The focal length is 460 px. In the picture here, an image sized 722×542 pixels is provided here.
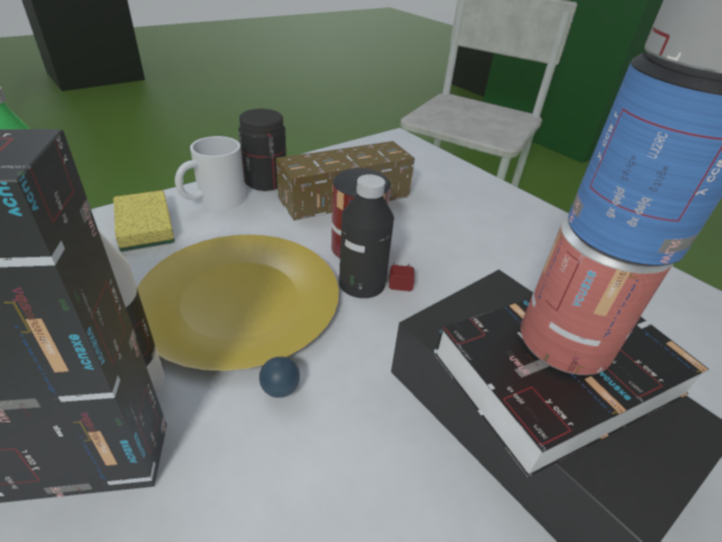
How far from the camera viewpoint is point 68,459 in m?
0.337

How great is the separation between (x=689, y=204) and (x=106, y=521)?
45.5cm

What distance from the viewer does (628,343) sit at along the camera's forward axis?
389 mm

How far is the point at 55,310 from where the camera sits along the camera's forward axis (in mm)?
250

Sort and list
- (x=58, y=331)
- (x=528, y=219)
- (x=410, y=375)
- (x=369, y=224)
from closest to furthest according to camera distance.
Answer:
(x=58, y=331), (x=410, y=375), (x=369, y=224), (x=528, y=219)

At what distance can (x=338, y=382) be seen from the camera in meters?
0.472

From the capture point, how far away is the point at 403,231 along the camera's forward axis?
0.696 m

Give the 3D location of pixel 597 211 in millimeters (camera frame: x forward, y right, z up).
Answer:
(284, 146, 36)

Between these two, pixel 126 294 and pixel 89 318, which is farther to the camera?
pixel 126 294

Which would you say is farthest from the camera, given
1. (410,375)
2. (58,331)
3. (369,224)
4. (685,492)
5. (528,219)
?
(528,219)

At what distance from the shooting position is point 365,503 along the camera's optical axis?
1.245 feet

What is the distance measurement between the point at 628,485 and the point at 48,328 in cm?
39.0

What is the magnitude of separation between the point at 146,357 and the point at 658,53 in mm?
436

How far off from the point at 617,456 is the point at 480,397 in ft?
0.351

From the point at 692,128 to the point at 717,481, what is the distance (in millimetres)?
354

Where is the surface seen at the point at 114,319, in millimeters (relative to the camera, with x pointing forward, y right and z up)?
(306, -164, -32)

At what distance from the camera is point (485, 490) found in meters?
0.394

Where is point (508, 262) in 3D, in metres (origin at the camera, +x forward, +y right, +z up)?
(0.652, 0.209, 0.012)

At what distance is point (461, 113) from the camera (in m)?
1.772

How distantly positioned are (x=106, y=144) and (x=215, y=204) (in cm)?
208.1

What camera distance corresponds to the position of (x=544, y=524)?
37.0 centimetres

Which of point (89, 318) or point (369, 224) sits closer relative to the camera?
point (89, 318)

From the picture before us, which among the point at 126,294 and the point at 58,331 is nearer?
the point at 58,331
